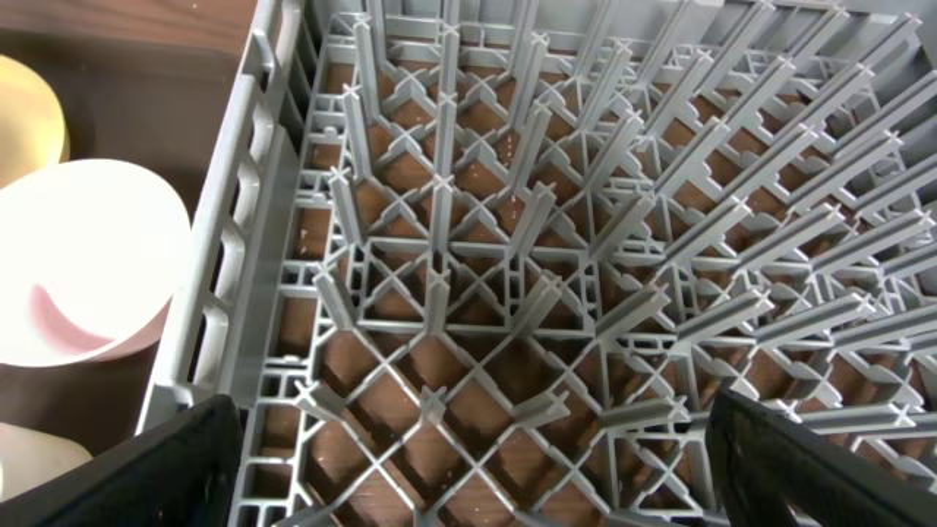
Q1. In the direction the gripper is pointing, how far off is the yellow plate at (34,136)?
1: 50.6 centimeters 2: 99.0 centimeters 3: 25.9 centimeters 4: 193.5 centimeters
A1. 3

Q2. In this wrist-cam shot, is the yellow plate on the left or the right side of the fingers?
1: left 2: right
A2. 1

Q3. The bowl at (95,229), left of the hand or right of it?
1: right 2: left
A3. 2

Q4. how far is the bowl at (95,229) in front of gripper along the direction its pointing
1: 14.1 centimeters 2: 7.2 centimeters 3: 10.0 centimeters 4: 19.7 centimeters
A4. 4

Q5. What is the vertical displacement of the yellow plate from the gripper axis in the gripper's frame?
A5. 1.4 centimeters up

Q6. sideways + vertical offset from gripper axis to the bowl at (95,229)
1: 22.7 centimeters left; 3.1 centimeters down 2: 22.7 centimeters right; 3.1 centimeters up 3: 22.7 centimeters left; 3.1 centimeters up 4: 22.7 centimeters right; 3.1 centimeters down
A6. 1

